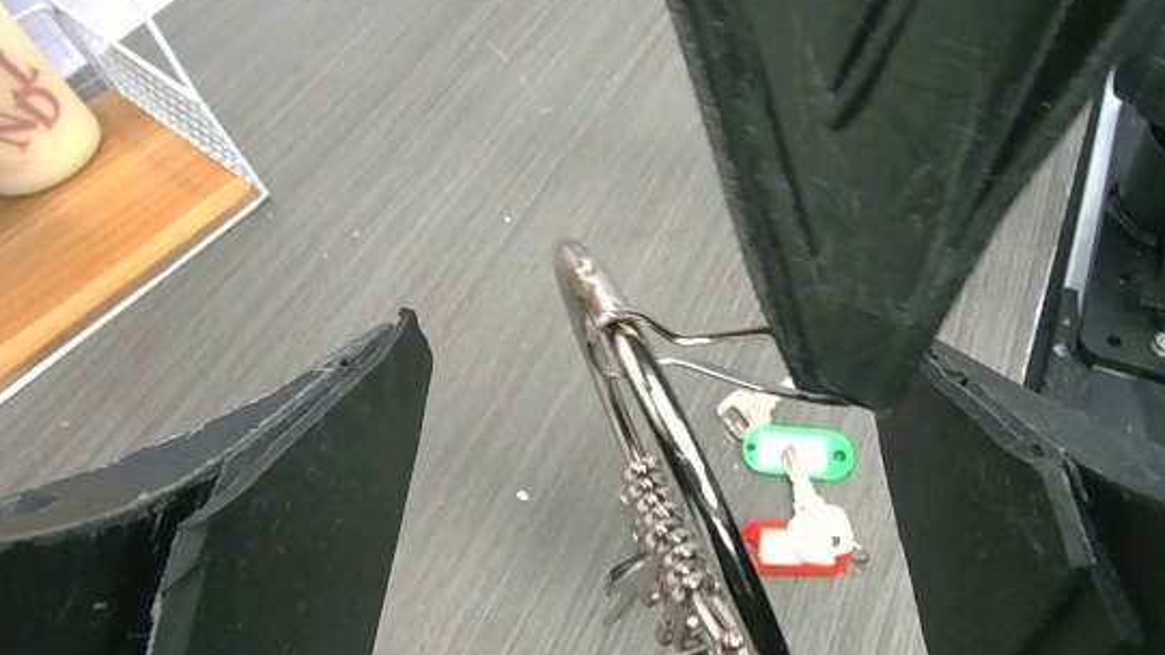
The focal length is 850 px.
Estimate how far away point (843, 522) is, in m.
0.350
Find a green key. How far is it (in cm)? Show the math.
Pixel: (823, 449)
Edges: (743, 446), (854, 457)
Size in the image = sqrt((854 - 743)^2 + (457 - 446)^2) = 112 px
Actual size: about 4.9 cm
Distance from the camera = focal length * actual size / size in the image = 850 * 4.9 / 112 = 37.2 cm
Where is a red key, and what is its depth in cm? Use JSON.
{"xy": [765, 535], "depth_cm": 35.3}
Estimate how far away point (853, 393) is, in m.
0.099
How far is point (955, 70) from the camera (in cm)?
9.1
